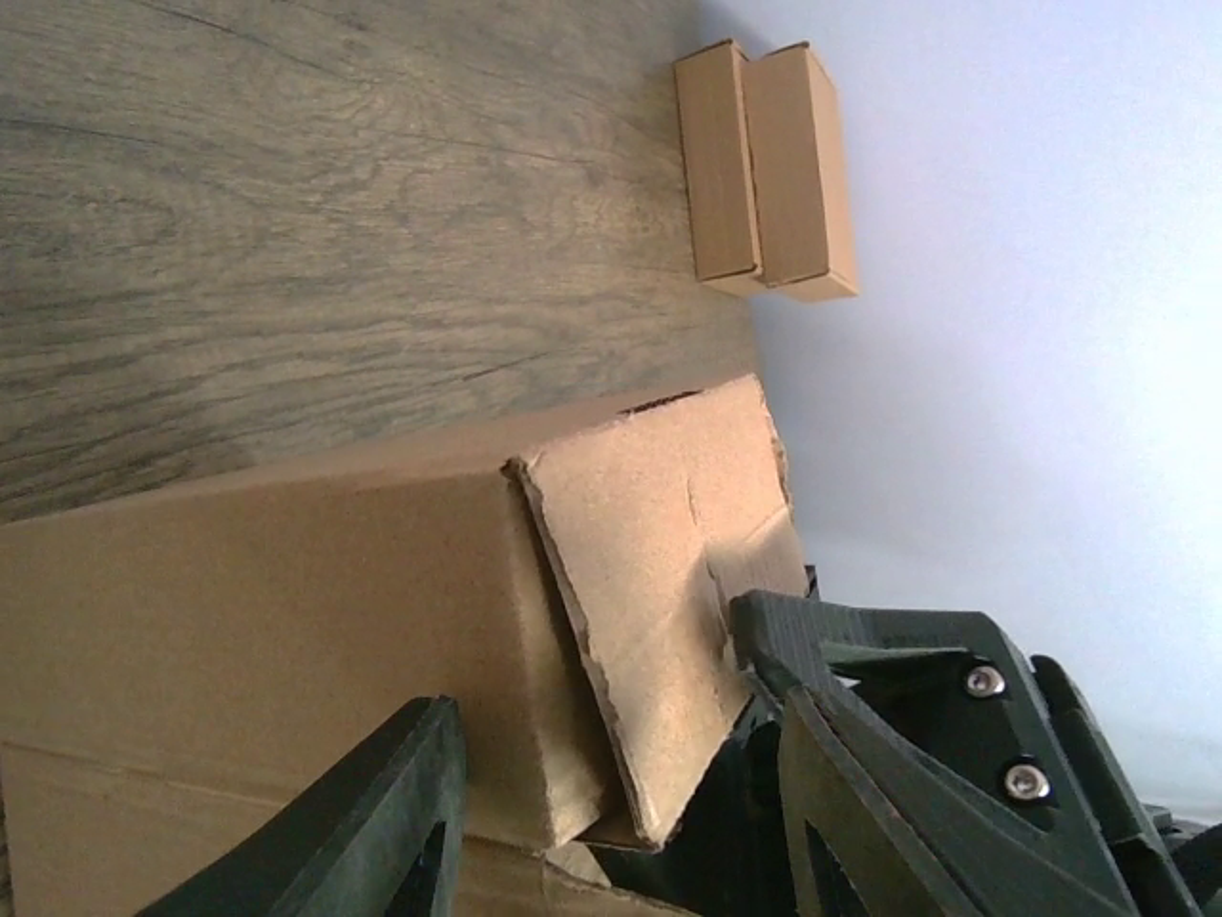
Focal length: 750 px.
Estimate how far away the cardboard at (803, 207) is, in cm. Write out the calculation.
Physical size: about 19.6 cm
Endpoints: (786, 48), (813, 300)
Size in pixels = sqrt((813 - 786)^2 + (300 - 48)^2) = 253 px
Depth = focal length * physical size / size in pixels = 750 * 19.6 / 253 = 58.1 cm
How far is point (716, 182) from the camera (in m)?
0.60
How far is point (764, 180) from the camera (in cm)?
58.9
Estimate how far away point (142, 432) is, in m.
0.23
